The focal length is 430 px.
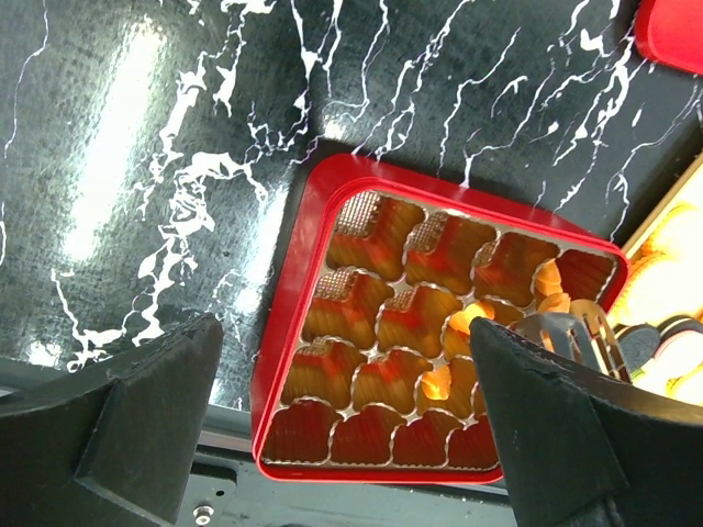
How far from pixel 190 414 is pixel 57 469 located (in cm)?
5.5

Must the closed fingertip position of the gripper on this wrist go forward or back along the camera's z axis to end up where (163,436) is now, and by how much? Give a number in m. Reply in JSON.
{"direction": "back", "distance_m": 0.047}

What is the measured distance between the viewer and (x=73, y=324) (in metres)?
0.240

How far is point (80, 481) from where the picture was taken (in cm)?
7.1

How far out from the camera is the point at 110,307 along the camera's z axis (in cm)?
24.1

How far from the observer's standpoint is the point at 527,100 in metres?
0.244

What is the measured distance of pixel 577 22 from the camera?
23.1 centimetres

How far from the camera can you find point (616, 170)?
27.9 centimetres

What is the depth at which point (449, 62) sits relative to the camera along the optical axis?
225mm

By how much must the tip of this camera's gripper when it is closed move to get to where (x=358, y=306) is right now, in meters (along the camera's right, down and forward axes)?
(0.005, 0.005, 0.114)

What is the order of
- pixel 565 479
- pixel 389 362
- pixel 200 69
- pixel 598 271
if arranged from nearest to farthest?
pixel 565 479 → pixel 200 69 → pixel 598 271 → pixel 389 362

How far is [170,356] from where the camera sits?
0.106m

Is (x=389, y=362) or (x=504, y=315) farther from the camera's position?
(x=389, y=362)

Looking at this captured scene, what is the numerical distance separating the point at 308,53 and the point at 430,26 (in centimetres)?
6.4

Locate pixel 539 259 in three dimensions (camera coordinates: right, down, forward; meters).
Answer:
(0.109, -0.005, 0.249)

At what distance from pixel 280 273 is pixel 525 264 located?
14.8cm

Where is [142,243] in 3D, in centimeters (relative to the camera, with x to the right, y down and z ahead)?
(-11.3, -1.3, 22.9)

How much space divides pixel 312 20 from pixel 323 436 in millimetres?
239

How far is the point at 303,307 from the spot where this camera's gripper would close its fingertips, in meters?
0.060

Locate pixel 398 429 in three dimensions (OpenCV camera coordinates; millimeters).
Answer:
(30, 108, 283)

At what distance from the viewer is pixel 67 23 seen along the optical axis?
0.182 meters

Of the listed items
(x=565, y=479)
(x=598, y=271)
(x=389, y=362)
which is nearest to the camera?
(x=565, y=479)

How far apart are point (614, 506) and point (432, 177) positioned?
0.201 metres

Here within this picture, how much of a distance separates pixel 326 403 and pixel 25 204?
188mm

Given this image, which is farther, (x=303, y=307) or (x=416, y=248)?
(x=416, y=248)

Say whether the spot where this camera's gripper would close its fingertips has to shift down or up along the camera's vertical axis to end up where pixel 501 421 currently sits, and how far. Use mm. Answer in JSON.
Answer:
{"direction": "down", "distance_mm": 24}

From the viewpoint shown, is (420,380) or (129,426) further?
(420,380)
